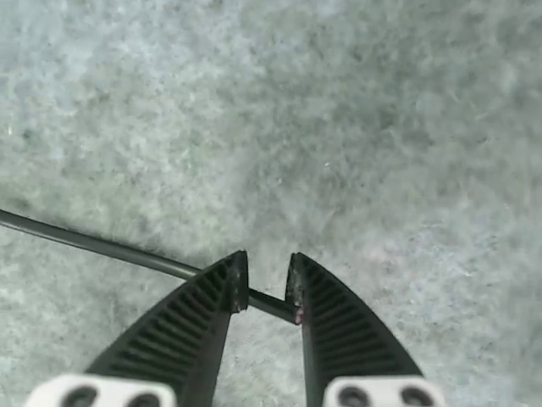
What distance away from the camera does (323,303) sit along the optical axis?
0.103 m

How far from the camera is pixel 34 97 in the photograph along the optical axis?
138 millimetres

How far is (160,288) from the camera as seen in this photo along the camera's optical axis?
157mm

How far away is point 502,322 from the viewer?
13.6cm

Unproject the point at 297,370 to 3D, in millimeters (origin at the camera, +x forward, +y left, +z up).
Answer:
(158, -12, -70)

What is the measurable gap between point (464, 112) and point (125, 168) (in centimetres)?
11.4

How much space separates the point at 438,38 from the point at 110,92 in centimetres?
10.5

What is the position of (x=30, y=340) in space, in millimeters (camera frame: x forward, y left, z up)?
(183, 113, -67)

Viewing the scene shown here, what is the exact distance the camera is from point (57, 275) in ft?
0.546

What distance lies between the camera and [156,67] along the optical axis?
0.414ft

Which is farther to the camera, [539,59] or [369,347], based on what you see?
[539,59]

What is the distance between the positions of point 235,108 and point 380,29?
4.9 centimetres

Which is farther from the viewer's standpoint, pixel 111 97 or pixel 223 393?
pixel 223 393

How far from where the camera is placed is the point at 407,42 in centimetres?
11.1

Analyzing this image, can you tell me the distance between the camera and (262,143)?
0.128 metres

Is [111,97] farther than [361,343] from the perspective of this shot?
Yes

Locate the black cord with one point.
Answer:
(102, 247)

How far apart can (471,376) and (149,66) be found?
16.1cm
